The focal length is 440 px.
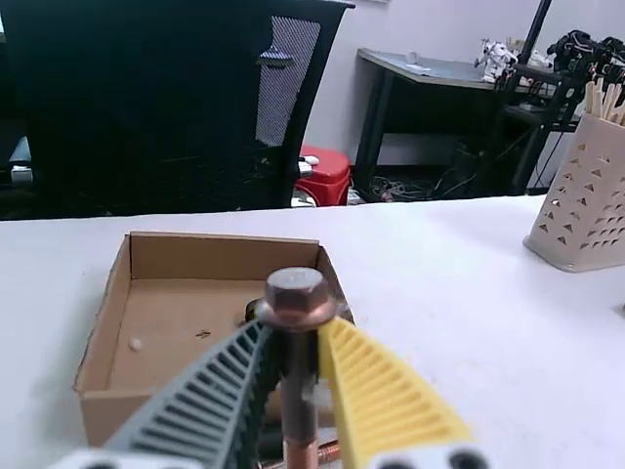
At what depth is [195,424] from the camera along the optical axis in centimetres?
8.6

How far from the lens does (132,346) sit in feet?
1.173

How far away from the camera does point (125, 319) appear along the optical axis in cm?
38.4

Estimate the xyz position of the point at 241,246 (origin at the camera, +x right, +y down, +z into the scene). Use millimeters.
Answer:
(-71, 13, 446)

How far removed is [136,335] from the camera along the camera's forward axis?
37.0 centimetres

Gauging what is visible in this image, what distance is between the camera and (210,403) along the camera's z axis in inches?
3.62

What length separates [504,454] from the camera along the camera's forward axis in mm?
328

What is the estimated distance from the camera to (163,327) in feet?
1.263

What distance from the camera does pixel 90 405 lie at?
10.33 inches

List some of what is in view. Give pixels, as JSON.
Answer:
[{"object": "black mesh office chair", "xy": [146, 99]}, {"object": "copper bolt", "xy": [296, 298]}, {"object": "pale perforated holder", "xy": [586, 206]}, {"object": "red container", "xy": [328, 176]}]

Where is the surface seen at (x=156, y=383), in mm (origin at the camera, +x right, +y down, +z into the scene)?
(-116, 112, 332)
